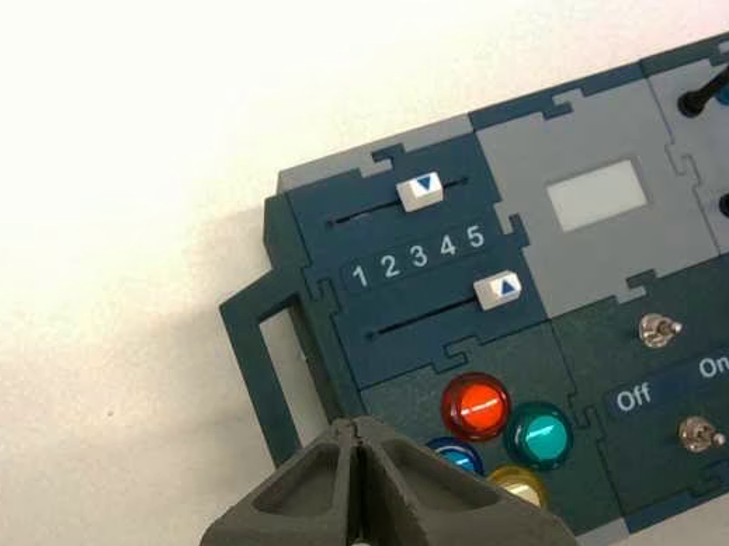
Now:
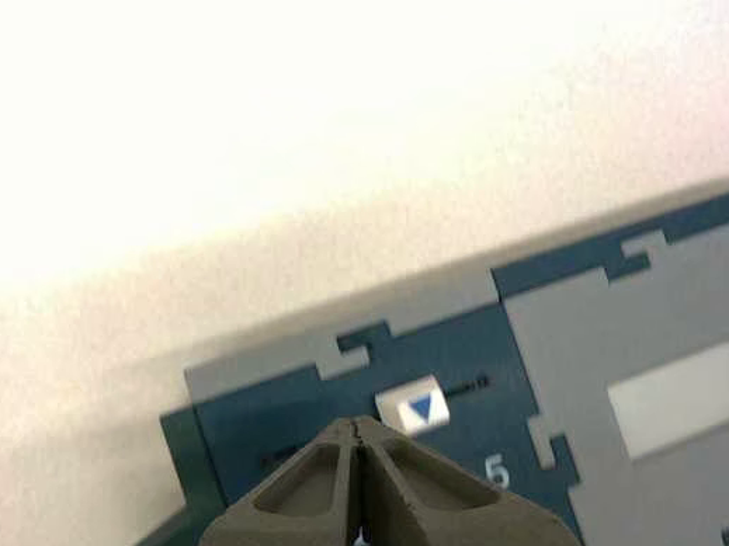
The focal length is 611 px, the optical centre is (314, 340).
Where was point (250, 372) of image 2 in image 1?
[319, 173]
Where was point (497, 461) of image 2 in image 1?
[475, 228]
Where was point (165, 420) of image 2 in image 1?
[267, 201]
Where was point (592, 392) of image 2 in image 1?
[536, 189]
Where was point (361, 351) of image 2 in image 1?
[387, 161]
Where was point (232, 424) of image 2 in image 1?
[309, 203]
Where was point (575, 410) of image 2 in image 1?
[525, 200]
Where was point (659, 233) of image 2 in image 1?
[578, 91]
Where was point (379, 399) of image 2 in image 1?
[398, 185]
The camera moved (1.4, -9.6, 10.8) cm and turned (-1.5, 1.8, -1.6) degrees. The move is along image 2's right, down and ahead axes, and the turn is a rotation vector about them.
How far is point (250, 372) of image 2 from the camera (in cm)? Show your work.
In image 1: (319, 173)
Lens distortion: small
Without the rotation = (319, 173) rotated by (1.5, -1.8, 1.6) degrees = (305, 156)
Shift in y = 156 - 372 = -216 px
Pixels from centre = 156 - 340 = -184 px
Depth = (focal length * move down - pixels from centre * move ahead) / shift = (611 * (-9.6) - (-184) * 10.8) / (-216) = (-5865.6 - (-1987.2)) / (-216) = -3878.4 / (-216) = 18.0 cm
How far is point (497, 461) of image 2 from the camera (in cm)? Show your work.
In image 1: (475, 228)
Lens distortion: small
Without the rotation = (475, 228) rotated by (1.5, -1.8, 1.6) degrees = (459, 217)
Shift in y = 217 - 461 = -244 px
Pixels from centre = 217 - 340 = -123 px
Depth = (focal length * move down - pixels from centre * move ahead) / shift = (611 * (-9.6) - (-123) * 10.8) / (-244) = (-5865.6 - (-1328.4)) / (-244) = -4537.2 / (-244) = 18.6 cm
